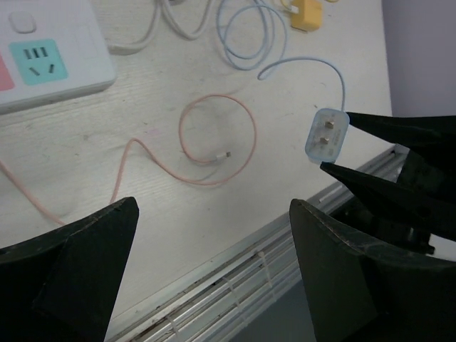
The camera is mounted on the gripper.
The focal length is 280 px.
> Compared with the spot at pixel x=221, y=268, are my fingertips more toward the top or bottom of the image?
The fingertips are closer to the top edge than the spot at pixel x=221, y=268.
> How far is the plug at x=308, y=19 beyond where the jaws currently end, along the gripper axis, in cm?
37.2 centimetres along the approach axis.
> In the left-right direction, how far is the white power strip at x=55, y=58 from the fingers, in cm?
For the white power strip at x=55, y=58: 14.2 centimetres left.
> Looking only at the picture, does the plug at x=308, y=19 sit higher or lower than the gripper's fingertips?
In the picture, the plug at x=308, y=19 appears higher than the gripper's fingertips.
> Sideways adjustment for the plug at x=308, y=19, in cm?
For the plug at x=308, y=19: 13.4 centimetres right.
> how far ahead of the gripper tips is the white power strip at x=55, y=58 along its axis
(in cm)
About 14.9 centimetres along the axis.
